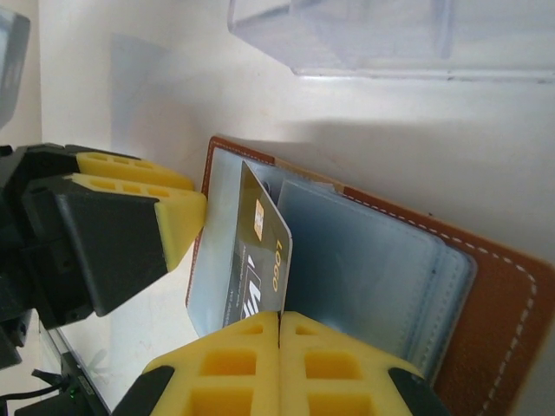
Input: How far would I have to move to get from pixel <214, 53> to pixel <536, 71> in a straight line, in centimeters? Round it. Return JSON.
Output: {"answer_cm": 15}
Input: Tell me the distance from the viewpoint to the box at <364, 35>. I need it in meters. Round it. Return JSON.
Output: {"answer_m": 0.12}
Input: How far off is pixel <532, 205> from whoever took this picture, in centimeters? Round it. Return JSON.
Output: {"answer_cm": 8}
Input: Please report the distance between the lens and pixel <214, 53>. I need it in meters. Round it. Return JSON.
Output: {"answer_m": 0.18}
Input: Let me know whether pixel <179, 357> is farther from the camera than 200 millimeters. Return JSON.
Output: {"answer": false}
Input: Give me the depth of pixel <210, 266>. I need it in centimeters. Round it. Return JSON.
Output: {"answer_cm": 17}
